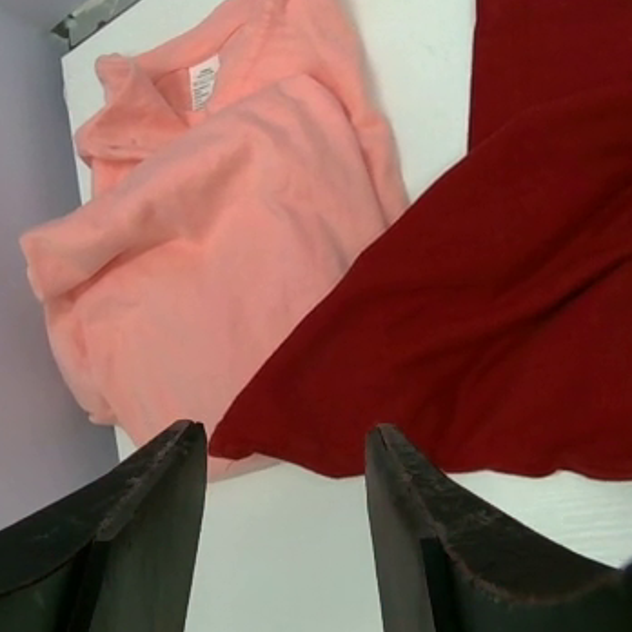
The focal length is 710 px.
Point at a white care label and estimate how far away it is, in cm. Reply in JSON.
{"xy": [202, 75], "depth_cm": 45.4}
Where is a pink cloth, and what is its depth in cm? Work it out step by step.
Pixel: (231, 211)
Edges: (57, 357), (350, 22)
Size in the image = √((350 - 57)² + (357 - 22)²) = 445 px
Real size ≈ 27.1 cm
Depth = focal length · real size / size in the image = 710 · 27.1 / 445 = 43.2 cm
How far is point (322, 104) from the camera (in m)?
0.380
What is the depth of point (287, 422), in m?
0.360
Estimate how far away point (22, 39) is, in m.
0.550
